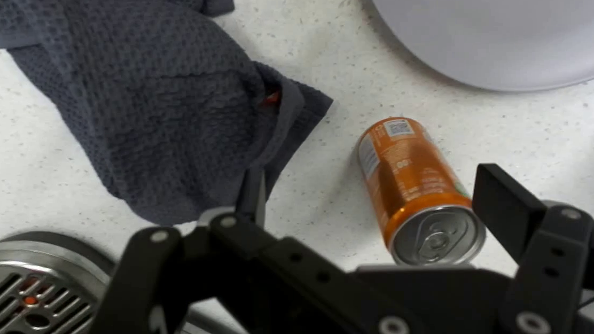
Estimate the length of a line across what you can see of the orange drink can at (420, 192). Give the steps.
Physical size ≈ 5.3 cm
Opposite edges: (375, 213), (456, 176)
Size in pixels = √((456 − 375)² + (213 − 176)²) = 89 px
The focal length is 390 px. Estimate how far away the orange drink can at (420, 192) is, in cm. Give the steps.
Distance = focal length × physical size ÷ size in pixels = 390 × 5.3 ÷ 89 = 23.2 cm
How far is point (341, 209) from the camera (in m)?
0.340
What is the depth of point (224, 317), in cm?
40.6
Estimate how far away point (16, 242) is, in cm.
31.4
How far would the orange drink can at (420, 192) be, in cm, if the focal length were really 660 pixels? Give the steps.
Distance = focal length × physical size ÷ size in pixels = 660 × 5.3 ÷ 89 = 39.3 cm
